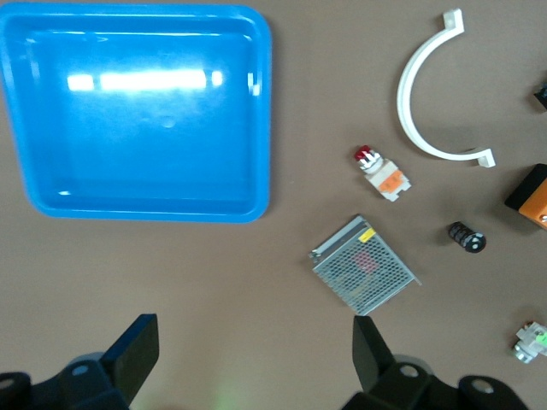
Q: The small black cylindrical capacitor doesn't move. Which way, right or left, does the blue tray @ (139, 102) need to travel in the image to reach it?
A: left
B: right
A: B: right
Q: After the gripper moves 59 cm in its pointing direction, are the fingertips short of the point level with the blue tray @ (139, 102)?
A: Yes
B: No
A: B: No
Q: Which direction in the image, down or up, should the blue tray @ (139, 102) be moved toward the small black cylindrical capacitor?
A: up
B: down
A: B: down
